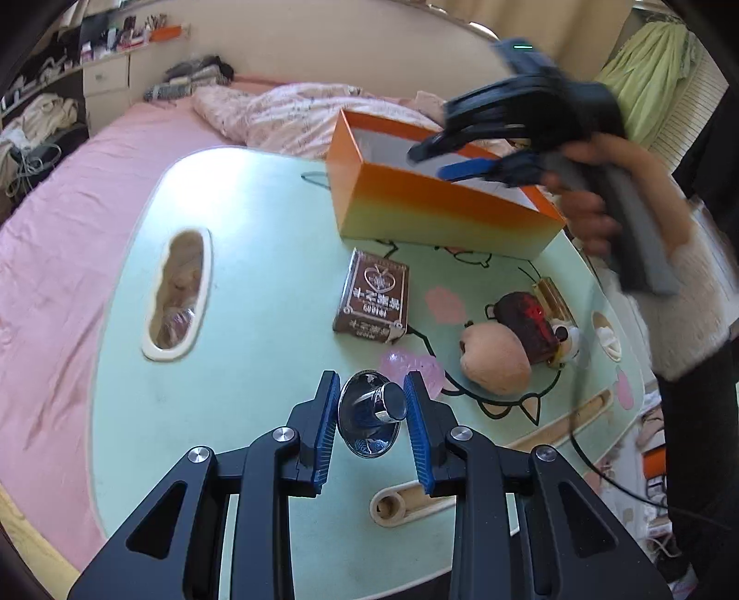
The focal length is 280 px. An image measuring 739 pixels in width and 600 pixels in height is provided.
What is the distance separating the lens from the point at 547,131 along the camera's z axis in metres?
0.13

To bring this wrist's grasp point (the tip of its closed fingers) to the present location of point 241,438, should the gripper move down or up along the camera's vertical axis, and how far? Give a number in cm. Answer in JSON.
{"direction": "down", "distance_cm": 2.9}

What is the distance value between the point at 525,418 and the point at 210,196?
31.0 centimetres

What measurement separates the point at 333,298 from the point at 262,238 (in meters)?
0.07

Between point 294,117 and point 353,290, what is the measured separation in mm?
470

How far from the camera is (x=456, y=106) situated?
0.15 meters

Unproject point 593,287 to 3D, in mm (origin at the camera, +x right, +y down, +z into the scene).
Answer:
(352, -33, 342)

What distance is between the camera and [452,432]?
7.8cm

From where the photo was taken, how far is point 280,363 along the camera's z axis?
149 millimetres

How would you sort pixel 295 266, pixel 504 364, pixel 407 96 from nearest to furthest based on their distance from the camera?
1. pixel 504 364
2. pixel 295 266
3. pixel 407 96

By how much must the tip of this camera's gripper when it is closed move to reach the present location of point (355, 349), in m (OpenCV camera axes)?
(-0.008, -0.010, 0.038)

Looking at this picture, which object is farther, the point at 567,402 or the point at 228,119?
the point at 228,119

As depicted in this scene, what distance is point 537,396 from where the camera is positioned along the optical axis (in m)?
0.19

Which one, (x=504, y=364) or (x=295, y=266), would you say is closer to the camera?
(x=504, y=364)

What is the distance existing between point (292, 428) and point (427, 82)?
1.37 meters

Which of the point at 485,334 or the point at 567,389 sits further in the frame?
the point at 567,389

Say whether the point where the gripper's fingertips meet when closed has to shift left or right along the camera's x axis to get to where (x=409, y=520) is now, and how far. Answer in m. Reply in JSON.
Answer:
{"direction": "right", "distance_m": 0.021}

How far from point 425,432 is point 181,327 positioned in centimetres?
15.5

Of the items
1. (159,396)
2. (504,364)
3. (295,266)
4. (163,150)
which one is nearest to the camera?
(159,396)

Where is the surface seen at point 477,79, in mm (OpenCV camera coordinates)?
(476, -1007, 871)

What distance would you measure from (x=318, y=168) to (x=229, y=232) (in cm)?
13.4

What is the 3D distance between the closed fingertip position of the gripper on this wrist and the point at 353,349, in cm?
4.0

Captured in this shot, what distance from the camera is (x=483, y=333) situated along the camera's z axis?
0.17 m

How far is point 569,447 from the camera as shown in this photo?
0.17 metres

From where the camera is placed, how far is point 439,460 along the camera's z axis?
0.231 feet

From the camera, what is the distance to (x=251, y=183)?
227 mm

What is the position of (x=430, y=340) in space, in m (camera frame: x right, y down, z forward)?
(0.042, 0.022, 0.189)
